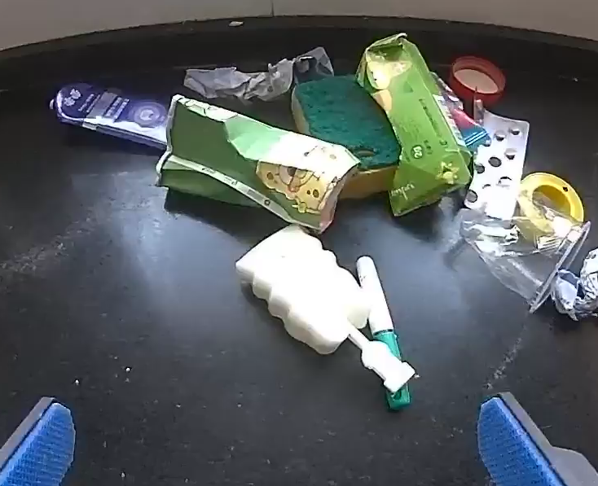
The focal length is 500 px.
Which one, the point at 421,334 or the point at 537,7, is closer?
the point at 421,334

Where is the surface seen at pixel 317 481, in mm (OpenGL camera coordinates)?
(12, -135, -262)

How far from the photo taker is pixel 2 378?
28.7 cm

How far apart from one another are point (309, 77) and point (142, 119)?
0.137 metres

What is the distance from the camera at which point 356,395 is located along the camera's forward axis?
0.288m

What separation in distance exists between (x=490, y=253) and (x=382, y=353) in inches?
4.66

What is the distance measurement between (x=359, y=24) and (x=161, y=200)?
8.87 inches

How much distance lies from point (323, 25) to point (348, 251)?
20.3cm

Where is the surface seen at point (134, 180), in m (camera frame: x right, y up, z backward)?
(-0.125, 0.049, -0.366)

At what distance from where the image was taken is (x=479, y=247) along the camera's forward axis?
0.338 m

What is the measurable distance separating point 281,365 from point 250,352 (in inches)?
0.81

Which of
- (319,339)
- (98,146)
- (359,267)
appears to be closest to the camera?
(319,339)

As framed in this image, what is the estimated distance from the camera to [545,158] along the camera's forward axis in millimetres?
381

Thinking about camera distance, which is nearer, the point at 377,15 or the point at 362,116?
the point at 362,116

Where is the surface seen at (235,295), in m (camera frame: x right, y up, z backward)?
(-0.041, -0.034, -0.320)

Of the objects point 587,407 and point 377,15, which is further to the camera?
point 377,15

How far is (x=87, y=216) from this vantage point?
1.150ft

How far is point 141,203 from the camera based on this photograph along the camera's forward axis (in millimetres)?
356

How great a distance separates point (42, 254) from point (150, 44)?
0.206 m

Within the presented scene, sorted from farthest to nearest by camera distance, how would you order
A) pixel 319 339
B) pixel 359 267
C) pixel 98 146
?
pixel 98 146 → pixel 359 267 → pixel 319 339

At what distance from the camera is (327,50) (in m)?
0.419

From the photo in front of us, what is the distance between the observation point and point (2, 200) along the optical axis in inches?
14.17

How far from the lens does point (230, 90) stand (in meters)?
0.392
